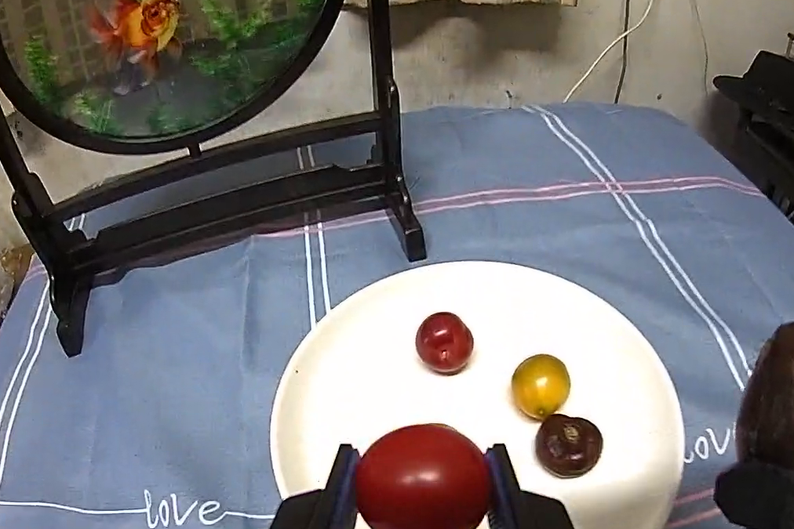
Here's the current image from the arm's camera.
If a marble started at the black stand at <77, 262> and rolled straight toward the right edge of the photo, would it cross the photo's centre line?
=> yes
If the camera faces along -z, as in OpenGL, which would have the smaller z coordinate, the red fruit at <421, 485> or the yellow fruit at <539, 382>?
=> the yellow fruit
